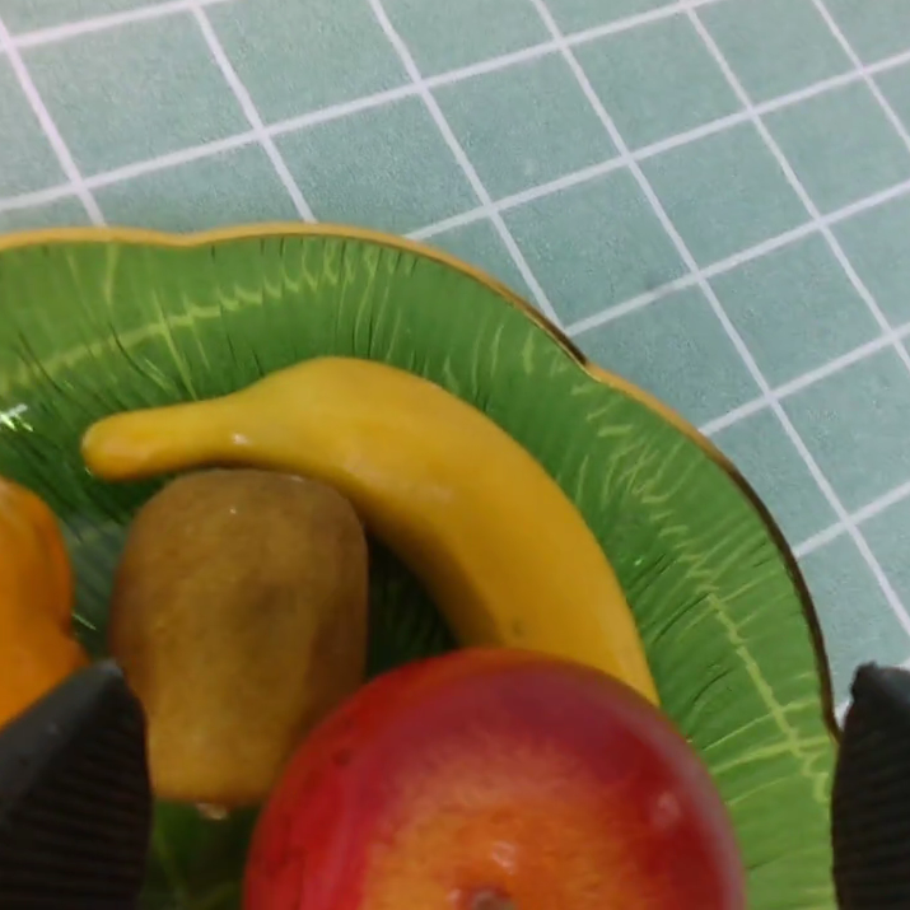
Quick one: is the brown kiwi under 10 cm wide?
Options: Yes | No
Yes

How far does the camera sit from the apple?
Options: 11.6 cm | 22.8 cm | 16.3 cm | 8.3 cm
16.3 cm

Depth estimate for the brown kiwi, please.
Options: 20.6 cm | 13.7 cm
20.6 cm

